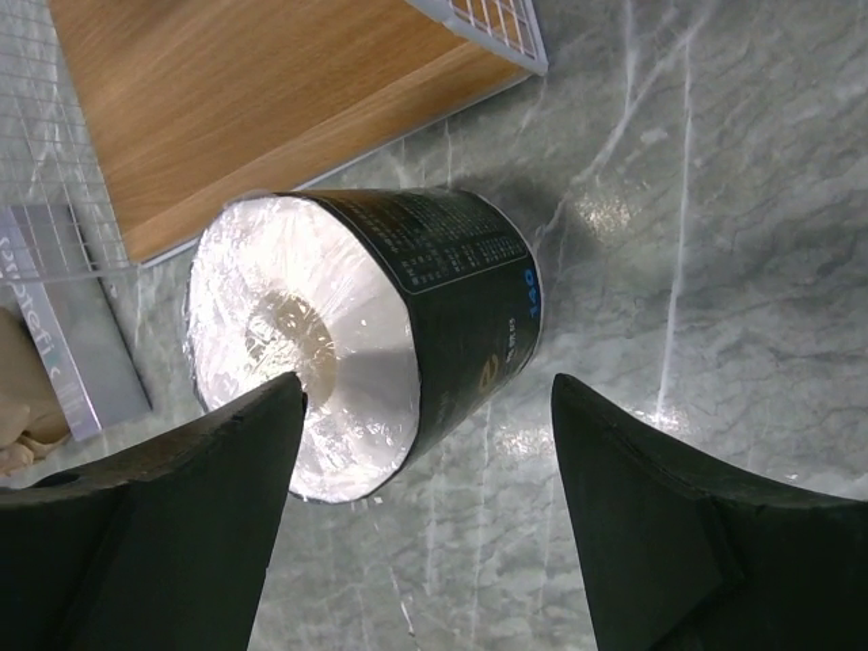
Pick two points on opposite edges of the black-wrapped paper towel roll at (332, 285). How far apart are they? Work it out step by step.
Real span ≈ 9.2 cm
Edges: (256, 198), (454, 425)
Span in pixels = √((454 − 256)² + (425 − 198)²) = 301 px
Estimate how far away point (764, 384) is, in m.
0.19
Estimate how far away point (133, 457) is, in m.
0.09
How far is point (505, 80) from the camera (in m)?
0.21
